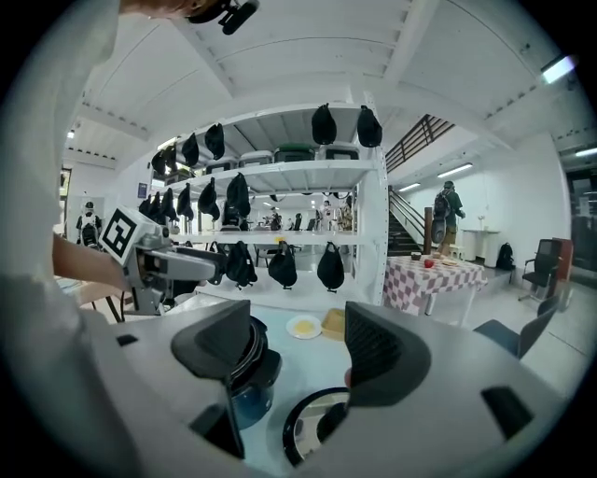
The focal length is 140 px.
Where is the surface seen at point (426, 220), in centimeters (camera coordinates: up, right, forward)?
(35.8, 314.2, 269.6)

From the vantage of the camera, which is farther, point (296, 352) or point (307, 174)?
point (307, 174)

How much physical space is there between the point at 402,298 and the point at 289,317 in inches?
35.08

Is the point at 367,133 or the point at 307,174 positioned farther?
the point at 307,174

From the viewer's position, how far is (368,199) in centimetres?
111.3

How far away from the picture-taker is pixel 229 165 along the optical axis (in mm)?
1010

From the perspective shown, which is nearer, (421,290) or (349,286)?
(421,290)

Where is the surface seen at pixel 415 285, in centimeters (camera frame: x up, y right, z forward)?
(-33.5, 79.7, 75.5)

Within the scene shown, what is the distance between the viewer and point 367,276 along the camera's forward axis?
3.648 feet

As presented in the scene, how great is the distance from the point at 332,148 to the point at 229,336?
1.073 meters

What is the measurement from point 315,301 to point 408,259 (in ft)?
3.373

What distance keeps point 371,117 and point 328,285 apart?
97.0cm

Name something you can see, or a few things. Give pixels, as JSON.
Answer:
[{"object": "lid", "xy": [303, 426]}, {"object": "pot", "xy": [244, 373]}]

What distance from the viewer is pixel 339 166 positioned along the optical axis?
2.340 ft

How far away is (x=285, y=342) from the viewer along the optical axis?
0.458 meters

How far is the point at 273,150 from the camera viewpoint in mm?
1321

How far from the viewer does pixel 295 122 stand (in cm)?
88.5

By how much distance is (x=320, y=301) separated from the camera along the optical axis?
80.0 centimetres
